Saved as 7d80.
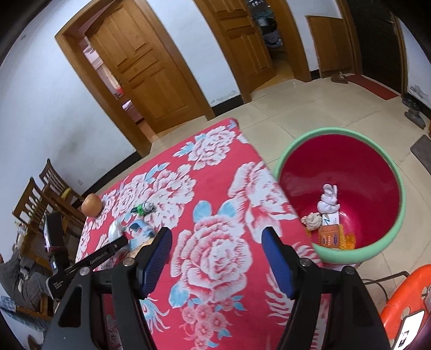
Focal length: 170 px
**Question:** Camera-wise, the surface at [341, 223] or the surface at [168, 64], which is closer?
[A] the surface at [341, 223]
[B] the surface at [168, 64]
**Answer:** [A] the surface at [341, 223]

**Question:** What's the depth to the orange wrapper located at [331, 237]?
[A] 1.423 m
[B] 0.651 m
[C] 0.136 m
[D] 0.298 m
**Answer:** [D] 0.298 m

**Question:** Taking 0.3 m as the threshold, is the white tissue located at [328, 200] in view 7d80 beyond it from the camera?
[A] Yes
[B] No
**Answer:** [A] Yes

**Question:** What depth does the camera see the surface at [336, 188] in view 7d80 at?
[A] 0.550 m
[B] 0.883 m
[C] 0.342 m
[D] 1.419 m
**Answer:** [C] 0.342 m

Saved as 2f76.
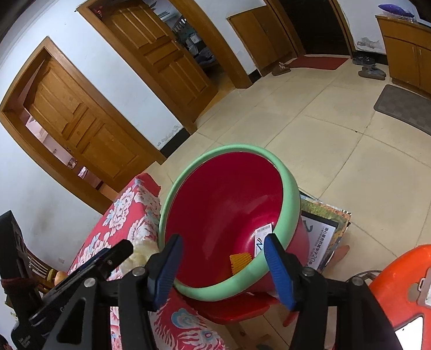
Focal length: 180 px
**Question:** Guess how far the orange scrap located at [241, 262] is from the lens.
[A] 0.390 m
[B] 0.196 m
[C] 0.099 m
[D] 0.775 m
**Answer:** [A] 0.390 m

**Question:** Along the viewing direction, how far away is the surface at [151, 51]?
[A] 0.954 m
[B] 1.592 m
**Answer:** [B] 1.592 m

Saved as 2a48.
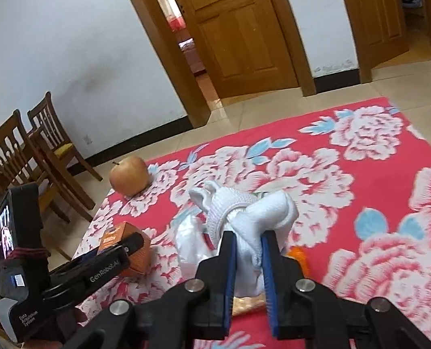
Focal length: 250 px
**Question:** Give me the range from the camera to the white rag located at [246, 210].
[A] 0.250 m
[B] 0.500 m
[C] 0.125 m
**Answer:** [C] 0.125 m

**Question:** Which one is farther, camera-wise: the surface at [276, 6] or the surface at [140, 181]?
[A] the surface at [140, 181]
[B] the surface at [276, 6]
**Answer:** [B] the surface at [276, 6]

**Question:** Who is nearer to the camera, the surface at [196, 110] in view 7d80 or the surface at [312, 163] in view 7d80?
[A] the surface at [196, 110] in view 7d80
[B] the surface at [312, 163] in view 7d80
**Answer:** [B] the surface at [312, 163] in view 7d80

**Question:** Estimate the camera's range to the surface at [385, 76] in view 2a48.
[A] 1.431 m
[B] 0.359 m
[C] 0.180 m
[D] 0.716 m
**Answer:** [A] 1.431 m

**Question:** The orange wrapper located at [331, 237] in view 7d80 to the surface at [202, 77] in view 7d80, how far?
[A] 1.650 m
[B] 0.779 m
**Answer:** [A] 1.650 m

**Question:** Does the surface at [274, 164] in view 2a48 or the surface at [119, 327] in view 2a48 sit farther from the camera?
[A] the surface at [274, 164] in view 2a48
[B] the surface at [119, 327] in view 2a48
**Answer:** [A] the surface at [274, 164] in view 2a48

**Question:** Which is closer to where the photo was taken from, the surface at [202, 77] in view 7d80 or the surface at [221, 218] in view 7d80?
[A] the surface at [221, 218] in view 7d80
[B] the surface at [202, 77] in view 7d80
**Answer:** [A] the surface at [221, 218] in view 7d80

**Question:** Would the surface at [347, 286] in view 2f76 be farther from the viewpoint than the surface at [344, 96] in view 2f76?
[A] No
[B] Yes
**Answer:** [A] No

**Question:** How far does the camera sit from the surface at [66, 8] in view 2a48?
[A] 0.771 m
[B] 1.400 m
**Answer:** [B] 1.400 m

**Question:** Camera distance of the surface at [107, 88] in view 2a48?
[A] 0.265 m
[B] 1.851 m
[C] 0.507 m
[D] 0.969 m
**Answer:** [B] 1.851 m

